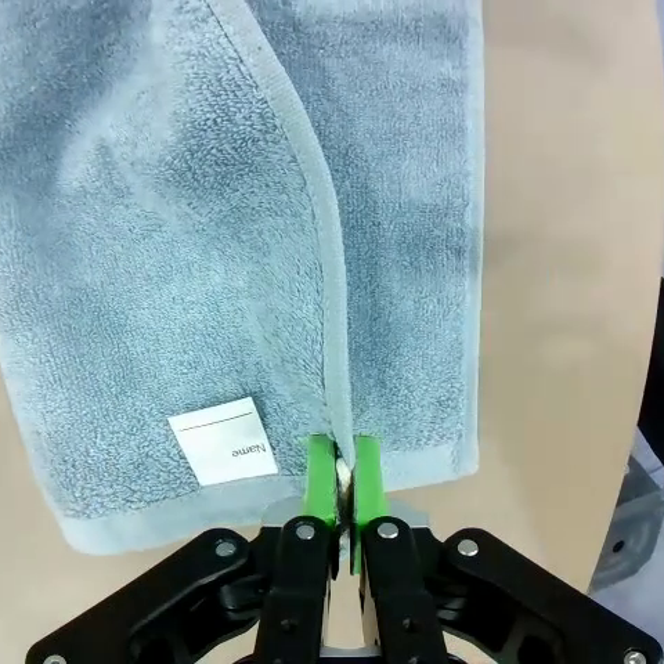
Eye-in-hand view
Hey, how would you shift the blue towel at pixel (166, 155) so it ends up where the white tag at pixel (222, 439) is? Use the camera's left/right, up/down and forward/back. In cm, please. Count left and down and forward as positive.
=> [-1.3, 9.6, 3.0]
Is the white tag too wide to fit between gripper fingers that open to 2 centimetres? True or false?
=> True
